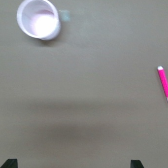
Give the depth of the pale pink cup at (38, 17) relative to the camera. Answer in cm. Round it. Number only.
54
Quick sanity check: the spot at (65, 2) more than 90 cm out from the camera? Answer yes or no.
No
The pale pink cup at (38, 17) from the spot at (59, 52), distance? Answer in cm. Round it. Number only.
11
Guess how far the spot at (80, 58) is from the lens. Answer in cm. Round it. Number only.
55
